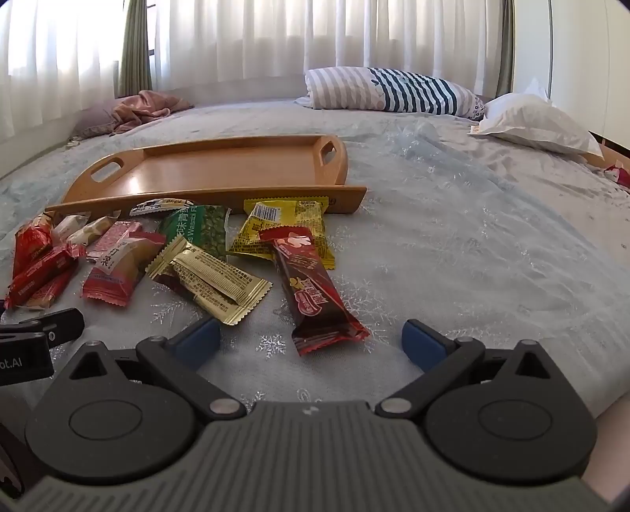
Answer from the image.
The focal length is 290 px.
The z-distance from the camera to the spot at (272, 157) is 0.407 metres.
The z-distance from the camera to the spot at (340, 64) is 1.439 metres.
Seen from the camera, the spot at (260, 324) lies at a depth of 0.155 metres.
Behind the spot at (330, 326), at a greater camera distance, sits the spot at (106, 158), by 0.219 metres.
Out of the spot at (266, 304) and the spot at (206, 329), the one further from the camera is the spot at (266, 304).
